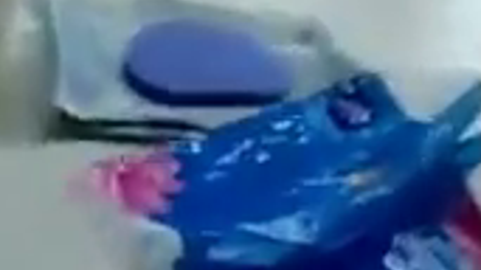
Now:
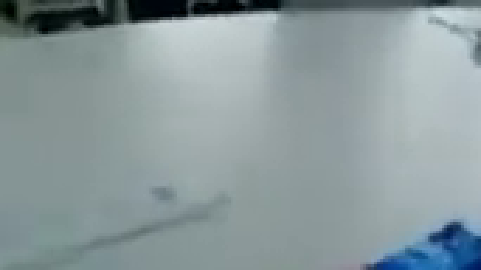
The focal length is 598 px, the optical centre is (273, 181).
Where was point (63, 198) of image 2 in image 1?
out of view
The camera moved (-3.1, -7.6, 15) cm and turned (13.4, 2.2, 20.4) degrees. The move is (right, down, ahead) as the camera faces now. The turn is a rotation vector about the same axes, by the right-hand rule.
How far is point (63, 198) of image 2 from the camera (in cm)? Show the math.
Same point in image 1: out of view, so can't triangulate
Depth by eye ≈ 41.5 cm
